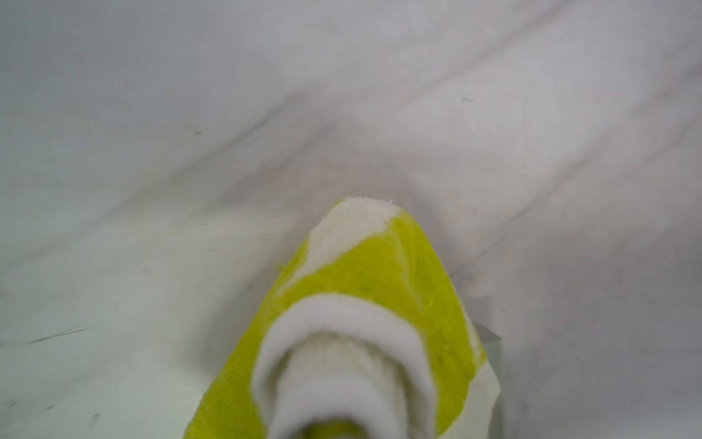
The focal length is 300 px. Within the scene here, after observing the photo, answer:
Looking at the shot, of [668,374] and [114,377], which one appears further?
[668,374]

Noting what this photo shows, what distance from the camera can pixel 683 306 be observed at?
0.210 m

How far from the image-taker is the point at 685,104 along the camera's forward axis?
0.671 ft

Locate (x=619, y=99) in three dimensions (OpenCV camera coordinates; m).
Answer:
(0.183, -0.076, 0.195)

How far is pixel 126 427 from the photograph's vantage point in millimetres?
152

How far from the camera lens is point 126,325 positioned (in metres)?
0.150

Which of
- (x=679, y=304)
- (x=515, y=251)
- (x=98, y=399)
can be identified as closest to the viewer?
(x=98, y=399)

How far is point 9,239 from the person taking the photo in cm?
14.1

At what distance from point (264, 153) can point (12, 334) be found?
5.39 inches

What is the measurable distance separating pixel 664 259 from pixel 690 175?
2.41 inches

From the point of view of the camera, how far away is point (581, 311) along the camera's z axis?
195 millimetres

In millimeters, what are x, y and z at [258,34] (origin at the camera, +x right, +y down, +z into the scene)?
(-48, -90, 155)

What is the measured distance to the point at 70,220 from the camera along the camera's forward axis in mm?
144

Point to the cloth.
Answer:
(354, 320)

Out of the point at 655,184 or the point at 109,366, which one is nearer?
the point at 109,366

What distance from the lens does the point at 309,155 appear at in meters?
0.162

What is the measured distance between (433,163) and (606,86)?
0.135 metres

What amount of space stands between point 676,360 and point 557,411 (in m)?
0.104
